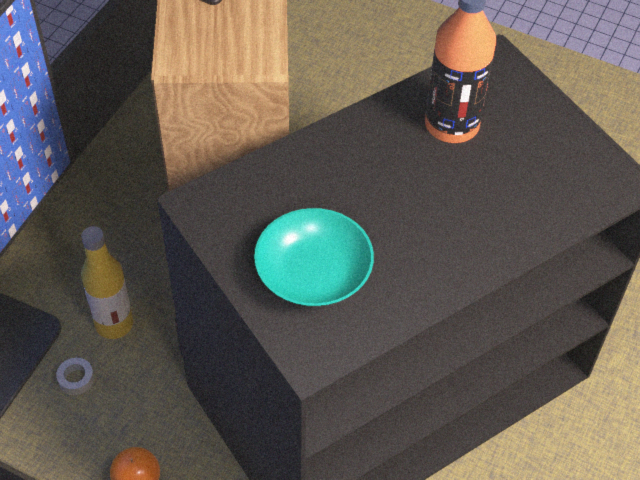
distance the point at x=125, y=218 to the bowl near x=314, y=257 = 2.2 feet
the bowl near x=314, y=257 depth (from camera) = 4.3 feet
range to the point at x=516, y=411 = 5.5 feet
